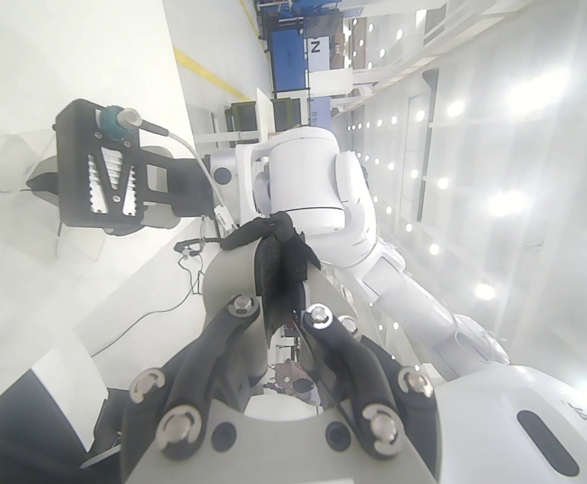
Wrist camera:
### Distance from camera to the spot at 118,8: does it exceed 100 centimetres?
no

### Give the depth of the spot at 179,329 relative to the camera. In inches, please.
68.8

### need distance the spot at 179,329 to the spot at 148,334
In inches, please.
12.7

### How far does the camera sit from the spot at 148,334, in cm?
143.7

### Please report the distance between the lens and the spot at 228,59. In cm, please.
305.2

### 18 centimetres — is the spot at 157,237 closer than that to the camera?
no

